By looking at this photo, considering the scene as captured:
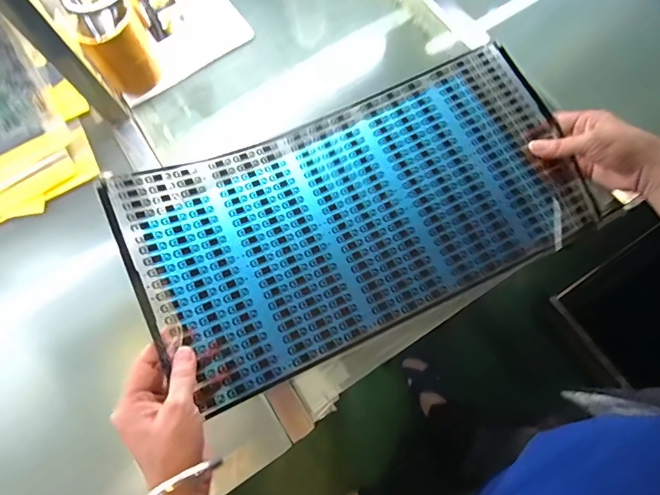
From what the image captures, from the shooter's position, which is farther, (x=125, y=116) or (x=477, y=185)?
(x=125, y=116)

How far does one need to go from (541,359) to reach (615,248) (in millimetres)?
385

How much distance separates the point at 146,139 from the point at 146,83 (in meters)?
0.082

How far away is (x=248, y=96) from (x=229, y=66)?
0.064m

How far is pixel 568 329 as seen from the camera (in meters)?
1.039

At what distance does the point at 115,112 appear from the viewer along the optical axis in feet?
1.798

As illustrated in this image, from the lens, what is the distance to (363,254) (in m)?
0.422

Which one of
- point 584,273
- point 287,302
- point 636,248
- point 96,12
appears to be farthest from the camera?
point 584,273

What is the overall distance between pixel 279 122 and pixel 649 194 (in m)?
0.451

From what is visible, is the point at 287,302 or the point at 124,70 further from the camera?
the point at 124,70

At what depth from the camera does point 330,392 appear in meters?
0.456

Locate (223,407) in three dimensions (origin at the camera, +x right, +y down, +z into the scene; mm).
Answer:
(-96, 145, 357)

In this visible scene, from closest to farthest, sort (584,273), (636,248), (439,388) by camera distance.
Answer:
(636,248), (584,273), (439,388)

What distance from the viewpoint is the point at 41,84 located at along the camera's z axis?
57.5cm

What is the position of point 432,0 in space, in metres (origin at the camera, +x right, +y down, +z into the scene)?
(0.162, -0.391, 0.621)

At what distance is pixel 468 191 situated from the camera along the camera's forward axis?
1.433 feet

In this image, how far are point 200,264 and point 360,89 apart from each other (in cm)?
34.2

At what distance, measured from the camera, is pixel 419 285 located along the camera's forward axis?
413 mm

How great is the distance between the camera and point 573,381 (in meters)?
1.055

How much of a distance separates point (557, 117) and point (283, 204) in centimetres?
33.1

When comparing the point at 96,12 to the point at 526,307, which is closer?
the point at 96,12

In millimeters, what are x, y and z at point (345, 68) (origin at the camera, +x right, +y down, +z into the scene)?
(22, -255, 561)

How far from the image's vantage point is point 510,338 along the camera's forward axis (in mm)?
1127
